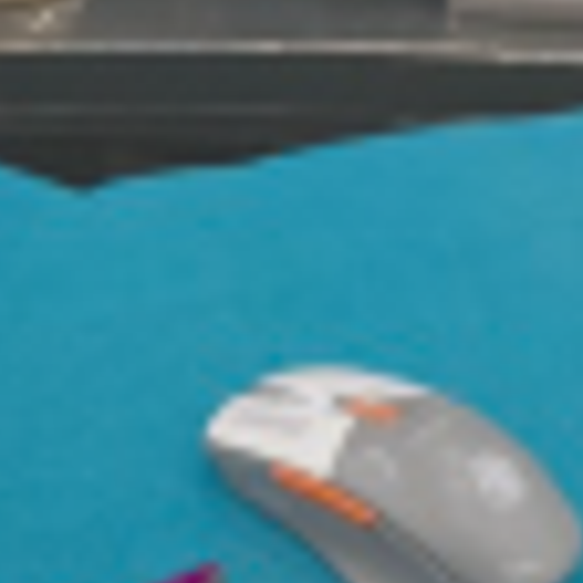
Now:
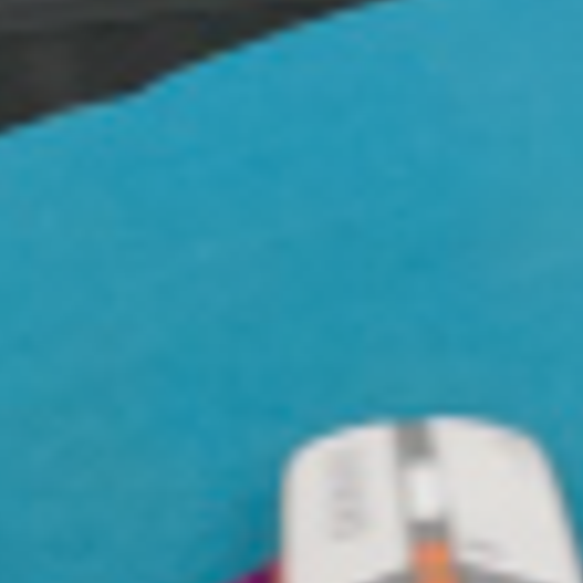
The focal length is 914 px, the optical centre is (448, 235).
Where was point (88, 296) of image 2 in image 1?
[212, 260]
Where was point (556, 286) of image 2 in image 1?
[525, 281]
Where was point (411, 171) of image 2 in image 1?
[433, 219]
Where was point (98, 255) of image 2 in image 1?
[219, 240]
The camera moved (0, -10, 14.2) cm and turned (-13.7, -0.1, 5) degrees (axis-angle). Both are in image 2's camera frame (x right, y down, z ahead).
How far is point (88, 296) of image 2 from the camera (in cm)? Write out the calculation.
Same point in image 1: (212, 260)
Lens distortion: too large to triangulate
Estimated depth ≈ 27.8 cm
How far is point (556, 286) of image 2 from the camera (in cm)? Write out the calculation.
Same point in image 1: (525, 281)
Lens distortion: small
With the camera's turn undone = (525, 281) rotated by (13.7, 0.1, -5) degrees = (522, 53)
Parallax in y = 53 - 286 = -233 px
Pixels from centre = 53 - 235 = -182 px
Depth = (focal length * move down - pixels from centre * move ahead) / parallax = (914 * (-10) - (-182) * 14.2) / (-233) = (-9140 - (-2584.4)) / (-233) = -6555.6 / (-233) = 28.1 cm
